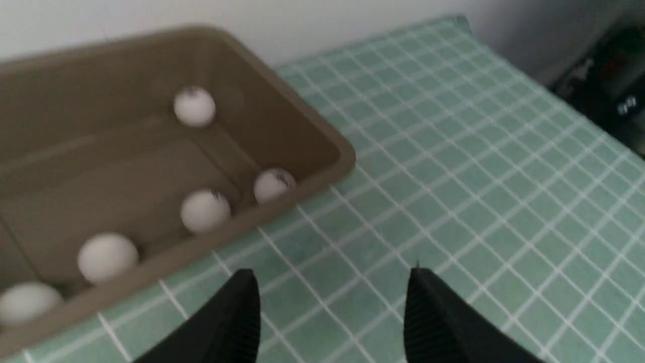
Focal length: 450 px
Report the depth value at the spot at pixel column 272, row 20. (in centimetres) Approximately 57.9 centimetres.
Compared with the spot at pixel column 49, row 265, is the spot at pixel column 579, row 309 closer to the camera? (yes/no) No.
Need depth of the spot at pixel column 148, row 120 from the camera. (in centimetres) Approximately 50.0 centimetres.
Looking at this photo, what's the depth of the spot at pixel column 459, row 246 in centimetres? Approximately 50.7 centimetres.
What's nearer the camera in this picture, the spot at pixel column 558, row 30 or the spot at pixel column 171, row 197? The spot at pixel column 171, row 197.
